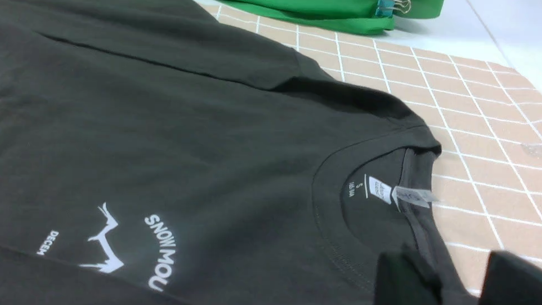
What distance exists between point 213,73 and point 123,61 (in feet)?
0.27

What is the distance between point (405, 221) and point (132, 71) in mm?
263

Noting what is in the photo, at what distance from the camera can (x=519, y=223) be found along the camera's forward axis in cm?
38.8

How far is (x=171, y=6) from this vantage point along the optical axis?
0.55m

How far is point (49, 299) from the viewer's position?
25.3 centimetres

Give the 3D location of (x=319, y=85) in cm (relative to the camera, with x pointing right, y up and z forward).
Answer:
(4.6, 6.3, 47.5)

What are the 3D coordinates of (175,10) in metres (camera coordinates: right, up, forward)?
(-0.103, 0.153, 0.546)

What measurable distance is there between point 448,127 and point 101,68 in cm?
32.2

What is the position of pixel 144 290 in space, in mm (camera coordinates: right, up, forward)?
(-67, -74, 267)

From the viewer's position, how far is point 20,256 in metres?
0.27

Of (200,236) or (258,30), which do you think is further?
(258,30)

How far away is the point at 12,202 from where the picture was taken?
0.981 feet

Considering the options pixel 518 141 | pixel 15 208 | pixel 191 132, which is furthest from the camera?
pixel 518 141

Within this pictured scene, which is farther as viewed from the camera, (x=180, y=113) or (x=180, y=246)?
(x=180, y=113)

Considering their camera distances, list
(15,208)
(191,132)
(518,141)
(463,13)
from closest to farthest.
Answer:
(15,208) → (191,132) → (518,141) → (463,13)

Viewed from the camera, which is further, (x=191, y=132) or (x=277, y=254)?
(x=191, y=132)

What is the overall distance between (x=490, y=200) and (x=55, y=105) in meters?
0.34

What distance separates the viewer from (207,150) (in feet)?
1.24

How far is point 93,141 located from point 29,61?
11.6 cm

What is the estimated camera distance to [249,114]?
1.401 feet

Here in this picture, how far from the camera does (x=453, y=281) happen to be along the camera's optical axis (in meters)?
0.32

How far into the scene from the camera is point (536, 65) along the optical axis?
658 millimetres

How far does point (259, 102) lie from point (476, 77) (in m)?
0.29
